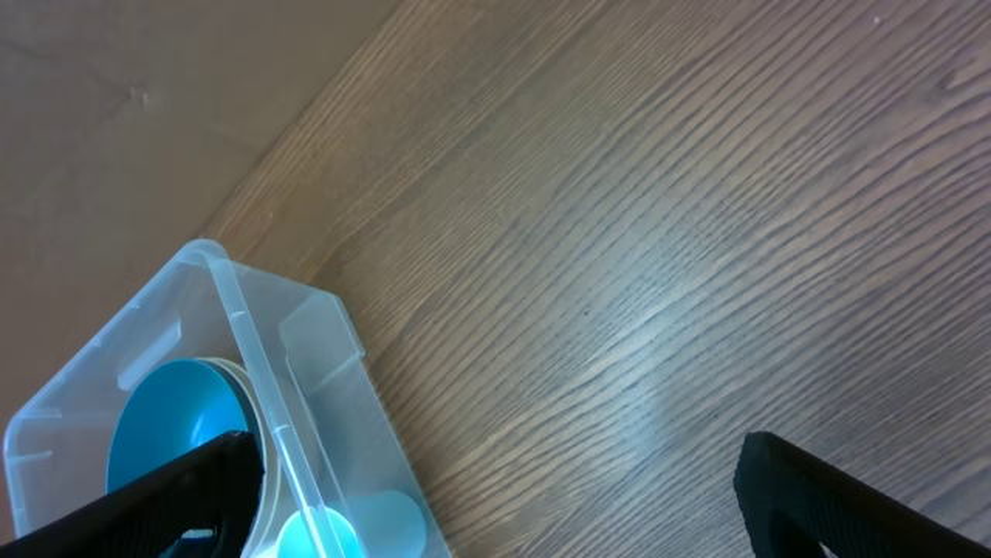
forward distance from the gripper tips along the gripper's axis to the blue bowl near (188, 405) (mm): 274
gripper lateral delta to the blue bowl near (188, 405) (mm): 265 to the left
the container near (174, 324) depth estimate (mm): 404
the container side relative to gripper (left/right): left
